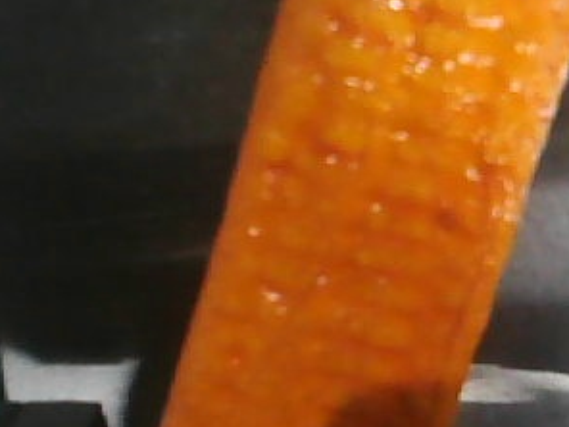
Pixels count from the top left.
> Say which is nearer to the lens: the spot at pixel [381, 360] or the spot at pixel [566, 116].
spot at pixel [381, 360]
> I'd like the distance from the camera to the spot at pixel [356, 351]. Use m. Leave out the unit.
0.109
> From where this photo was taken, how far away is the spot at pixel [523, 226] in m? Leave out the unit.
0.144
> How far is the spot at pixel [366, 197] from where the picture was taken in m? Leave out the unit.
0.107
